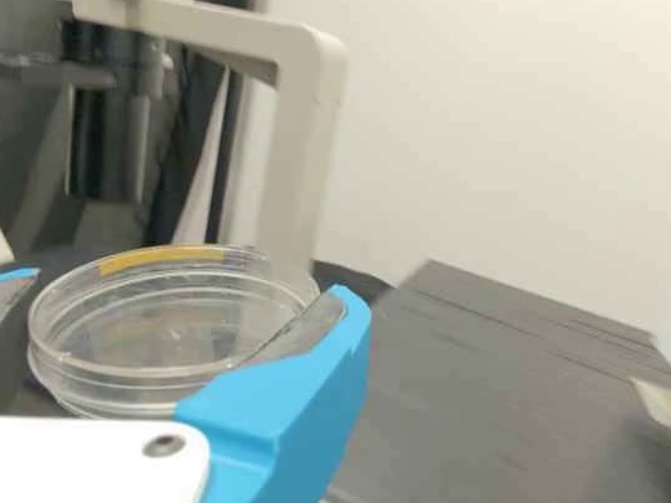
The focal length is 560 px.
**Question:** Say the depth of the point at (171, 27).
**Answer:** 309 millimeters.

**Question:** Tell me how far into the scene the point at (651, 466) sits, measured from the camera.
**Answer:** 414 millimeters.

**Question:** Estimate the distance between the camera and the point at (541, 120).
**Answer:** 947 millimeters.

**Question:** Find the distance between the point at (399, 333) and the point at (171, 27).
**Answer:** 337 millimeters.

